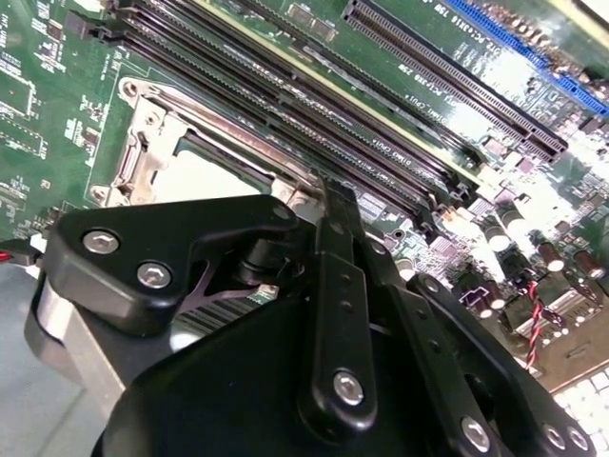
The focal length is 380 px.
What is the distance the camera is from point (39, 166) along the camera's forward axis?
0.568 ft

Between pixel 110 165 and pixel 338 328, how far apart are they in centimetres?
13.9

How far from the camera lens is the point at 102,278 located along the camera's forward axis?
0.068 meters

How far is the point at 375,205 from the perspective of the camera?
161mm

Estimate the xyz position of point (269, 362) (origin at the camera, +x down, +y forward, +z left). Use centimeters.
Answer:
(2.5, 7.0, 0.6)

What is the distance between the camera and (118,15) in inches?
4.94

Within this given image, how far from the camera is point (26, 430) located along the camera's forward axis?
154mm

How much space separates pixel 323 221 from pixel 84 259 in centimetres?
6.9

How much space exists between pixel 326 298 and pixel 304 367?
0.060 feet

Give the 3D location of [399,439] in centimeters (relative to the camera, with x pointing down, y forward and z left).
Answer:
(3.8, 6.7, -1.7)

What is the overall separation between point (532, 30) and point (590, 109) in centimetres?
6.6

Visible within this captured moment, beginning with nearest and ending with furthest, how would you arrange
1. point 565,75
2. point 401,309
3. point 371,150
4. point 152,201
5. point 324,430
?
point 324,430, point 401,309, point 565,75, point 371,150, point 152,201

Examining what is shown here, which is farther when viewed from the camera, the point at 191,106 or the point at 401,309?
the point at 191,106

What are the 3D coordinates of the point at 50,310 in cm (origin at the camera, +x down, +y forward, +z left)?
(1.7, 7.6, 5.1)

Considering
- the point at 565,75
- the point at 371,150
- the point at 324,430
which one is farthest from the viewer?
the point at 371,150

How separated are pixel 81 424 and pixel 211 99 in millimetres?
152

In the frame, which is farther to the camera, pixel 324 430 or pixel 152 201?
pixel 152 201

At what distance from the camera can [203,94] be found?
14.3 cm

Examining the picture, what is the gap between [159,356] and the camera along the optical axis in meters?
0.070

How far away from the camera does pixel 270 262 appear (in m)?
0.110

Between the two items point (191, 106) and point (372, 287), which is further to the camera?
point (191, 106)

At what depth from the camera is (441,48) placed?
126 mm

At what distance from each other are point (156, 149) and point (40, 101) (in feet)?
0.178
